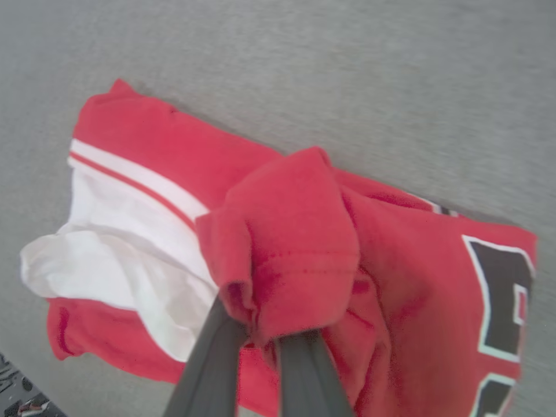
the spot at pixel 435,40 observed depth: 166 mm
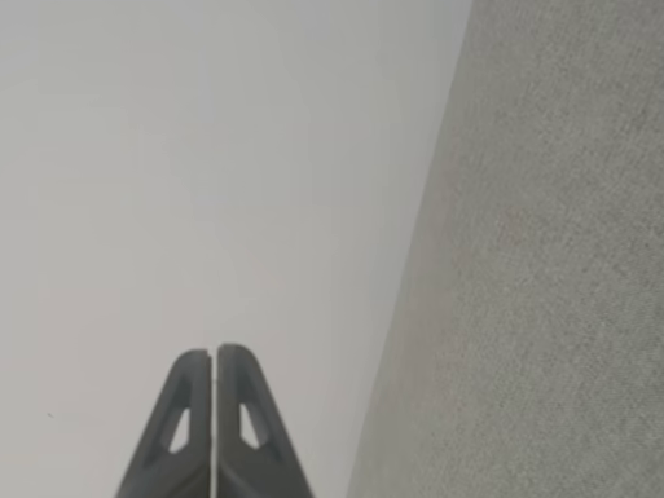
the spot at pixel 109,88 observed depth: 457 mm
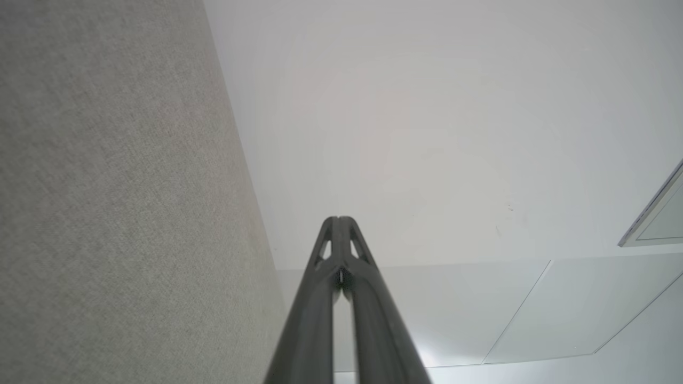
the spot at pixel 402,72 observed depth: 441 mm
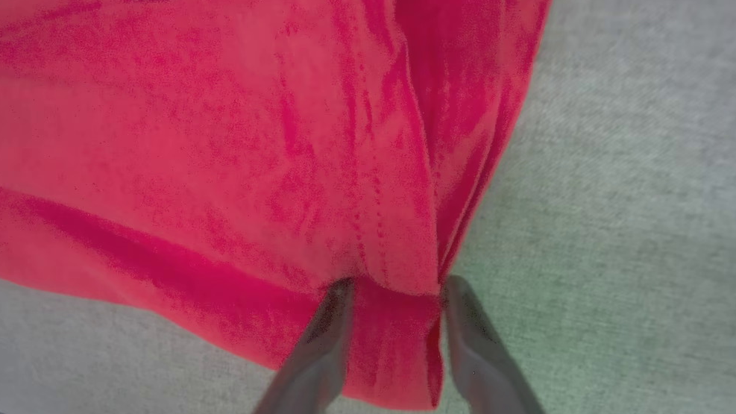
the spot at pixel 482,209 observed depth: 98 mm
